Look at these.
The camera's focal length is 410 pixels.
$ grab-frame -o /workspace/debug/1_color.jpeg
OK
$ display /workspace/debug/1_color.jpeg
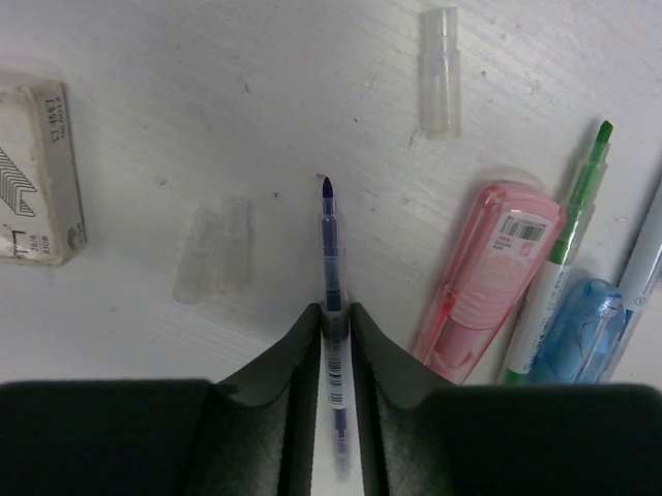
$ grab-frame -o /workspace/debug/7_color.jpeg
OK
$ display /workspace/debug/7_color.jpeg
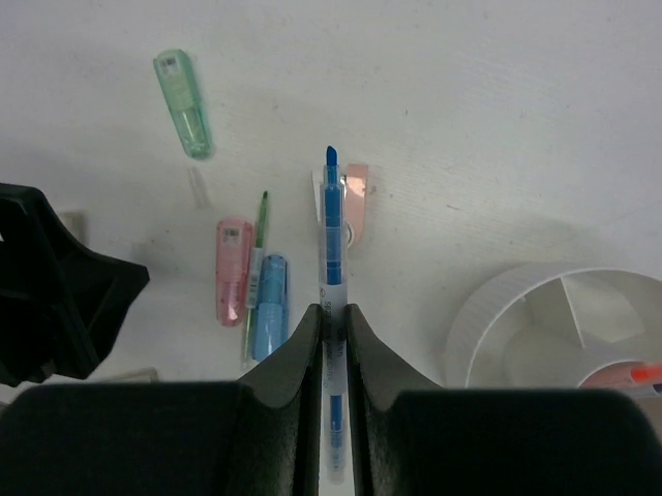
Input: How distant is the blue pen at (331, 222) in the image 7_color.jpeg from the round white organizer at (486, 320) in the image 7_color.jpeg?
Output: They're about 140mm apart.
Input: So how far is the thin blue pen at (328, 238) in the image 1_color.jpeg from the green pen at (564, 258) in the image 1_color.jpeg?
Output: roughly 78mm
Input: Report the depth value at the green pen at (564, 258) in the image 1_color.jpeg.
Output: Estimated at 133mm.
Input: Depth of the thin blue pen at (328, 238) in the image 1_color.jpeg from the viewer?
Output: Its depth is about 133mm.
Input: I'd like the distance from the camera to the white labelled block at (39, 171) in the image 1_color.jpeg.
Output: Around 110mm.
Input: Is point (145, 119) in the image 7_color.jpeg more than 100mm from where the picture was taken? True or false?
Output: True
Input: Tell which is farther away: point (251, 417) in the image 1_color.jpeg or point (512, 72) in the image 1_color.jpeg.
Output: Point (512, 72) in the image 1_color.jpeg is farther.
